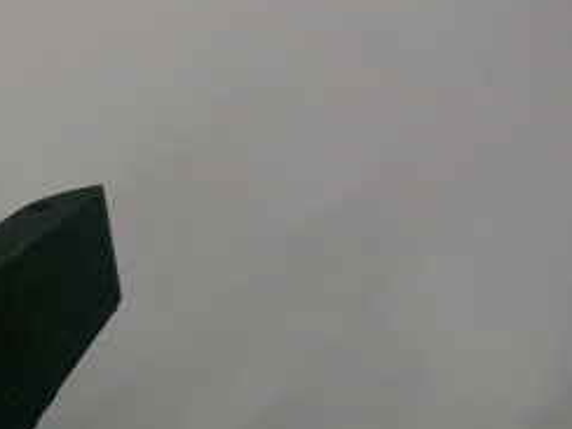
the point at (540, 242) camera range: 8.5 inches
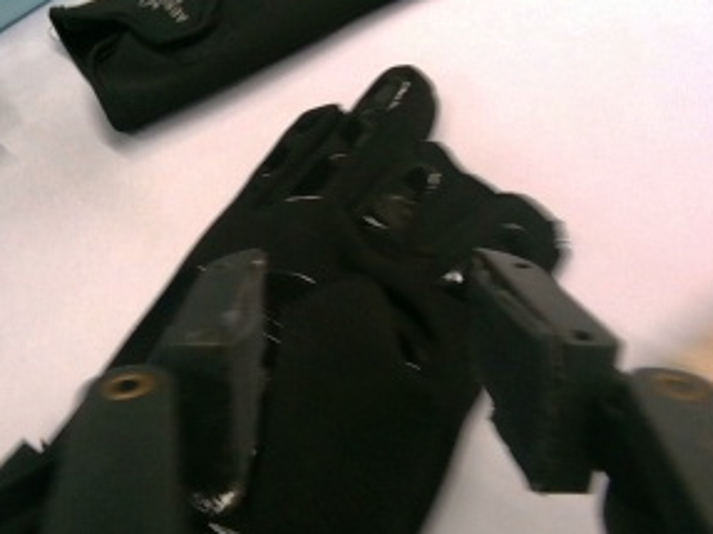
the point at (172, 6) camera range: 8.5 inches
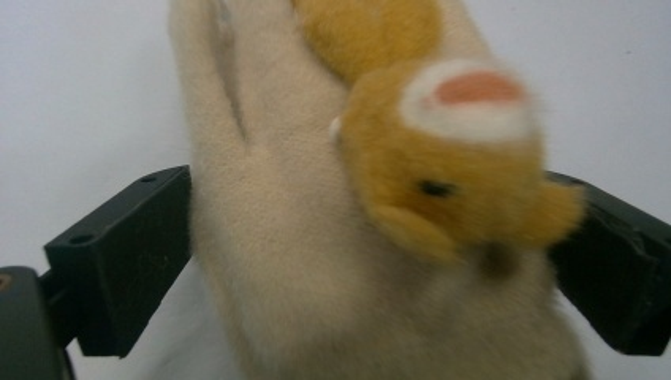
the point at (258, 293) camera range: 3.2 inches
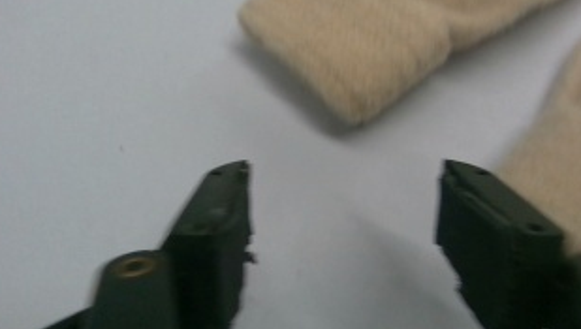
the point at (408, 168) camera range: 5.5 inches
